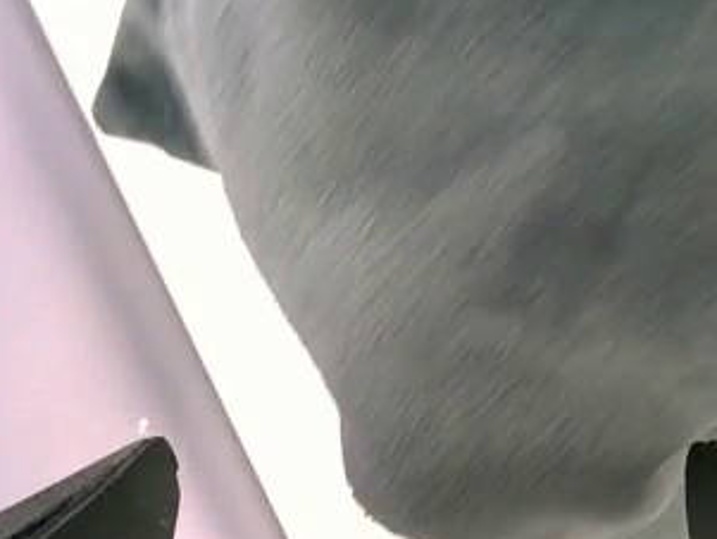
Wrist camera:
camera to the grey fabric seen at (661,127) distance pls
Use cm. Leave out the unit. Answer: 10.7
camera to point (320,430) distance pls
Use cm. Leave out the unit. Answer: 44.4
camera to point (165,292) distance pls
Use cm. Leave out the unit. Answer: 48.2
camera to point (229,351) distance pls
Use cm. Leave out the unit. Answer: 45.6
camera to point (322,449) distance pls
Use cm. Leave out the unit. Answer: 44.5
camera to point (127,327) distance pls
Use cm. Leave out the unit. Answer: 47.2
